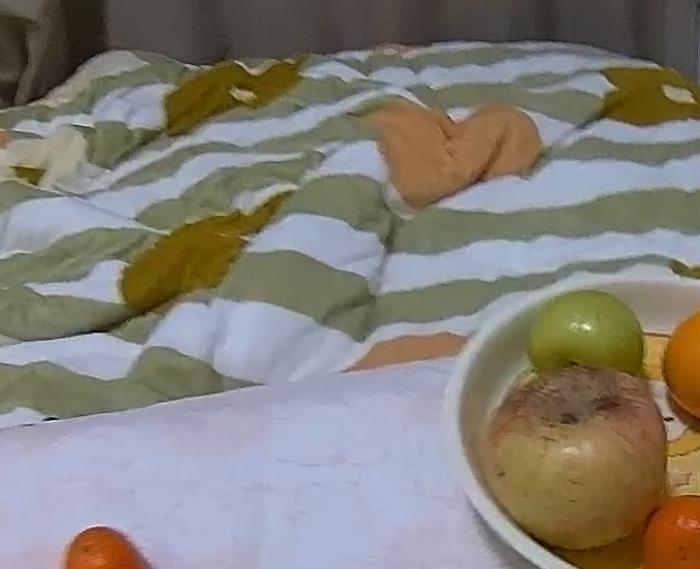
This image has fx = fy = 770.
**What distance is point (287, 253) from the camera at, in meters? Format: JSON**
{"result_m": 0.73}

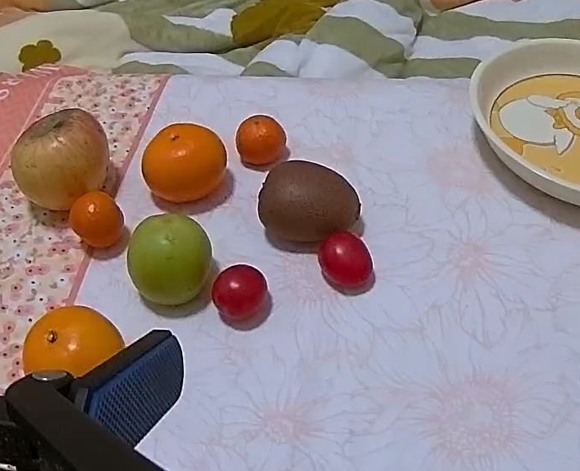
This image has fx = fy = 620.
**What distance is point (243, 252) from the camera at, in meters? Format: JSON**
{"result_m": 0.40}

